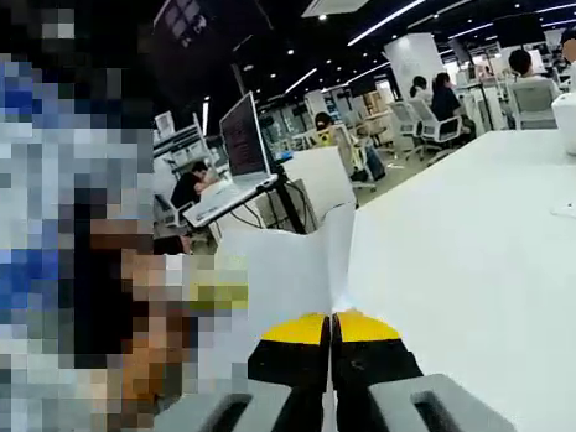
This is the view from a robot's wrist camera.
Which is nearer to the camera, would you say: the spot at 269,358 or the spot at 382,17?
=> spot at 269,358
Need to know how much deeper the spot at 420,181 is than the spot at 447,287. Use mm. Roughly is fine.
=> 371
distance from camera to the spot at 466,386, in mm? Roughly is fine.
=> 155
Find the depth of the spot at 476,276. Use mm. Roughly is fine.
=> 268
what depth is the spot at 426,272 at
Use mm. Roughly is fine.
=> 328
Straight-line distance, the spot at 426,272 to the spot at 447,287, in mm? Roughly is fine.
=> 49
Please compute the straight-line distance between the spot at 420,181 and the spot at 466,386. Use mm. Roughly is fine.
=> 599
